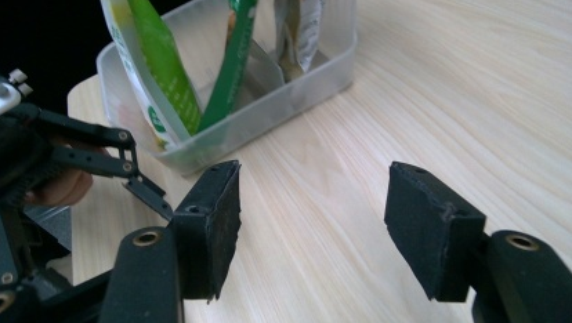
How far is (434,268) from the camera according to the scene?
2.94 inches

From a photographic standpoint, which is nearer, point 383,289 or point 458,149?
point 383,289

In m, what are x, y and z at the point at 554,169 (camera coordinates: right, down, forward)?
(0.200, 0.006, 0.224)

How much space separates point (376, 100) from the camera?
1.001 ft

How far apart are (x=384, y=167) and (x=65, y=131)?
0.241m

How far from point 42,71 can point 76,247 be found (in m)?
0.830

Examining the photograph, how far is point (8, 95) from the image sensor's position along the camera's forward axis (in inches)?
5.44

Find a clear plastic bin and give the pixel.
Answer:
[282, 98]

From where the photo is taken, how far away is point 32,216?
1183mm

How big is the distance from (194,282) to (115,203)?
0.942 ft

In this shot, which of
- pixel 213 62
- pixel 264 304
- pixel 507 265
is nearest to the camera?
pixel 507 265

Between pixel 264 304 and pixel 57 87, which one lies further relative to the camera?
pixel 57 87

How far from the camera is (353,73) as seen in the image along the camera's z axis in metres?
0.308

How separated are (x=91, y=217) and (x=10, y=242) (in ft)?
0.492

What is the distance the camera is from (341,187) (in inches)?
10.23

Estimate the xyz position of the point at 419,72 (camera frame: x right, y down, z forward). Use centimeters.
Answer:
(13.9, -9.3, 31.1)

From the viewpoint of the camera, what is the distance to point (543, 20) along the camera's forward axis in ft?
1.018

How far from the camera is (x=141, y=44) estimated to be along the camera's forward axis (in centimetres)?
21.4
